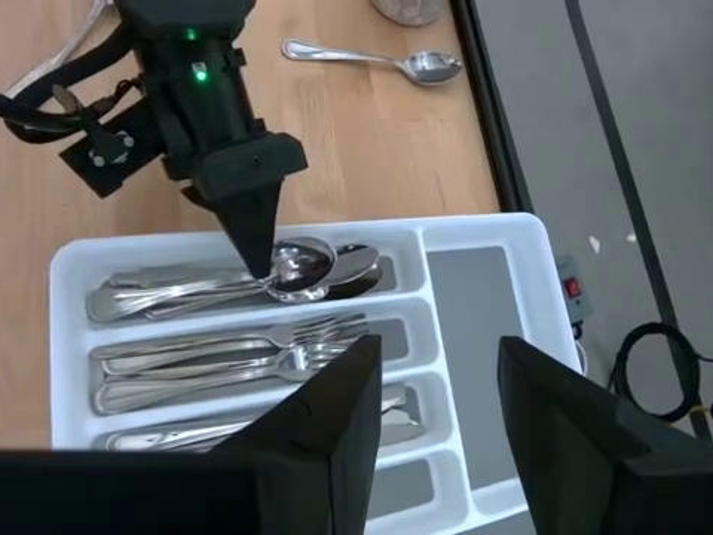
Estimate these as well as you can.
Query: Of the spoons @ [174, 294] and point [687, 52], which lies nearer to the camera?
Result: the spoons @ [174, 294]
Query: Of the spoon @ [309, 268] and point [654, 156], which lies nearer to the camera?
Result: the spoon @ [309, 268]
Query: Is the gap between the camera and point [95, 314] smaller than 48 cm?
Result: yes
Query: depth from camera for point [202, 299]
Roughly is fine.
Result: 37 cm
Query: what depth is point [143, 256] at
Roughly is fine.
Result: 36 cm
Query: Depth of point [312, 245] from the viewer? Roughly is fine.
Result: 38 cm
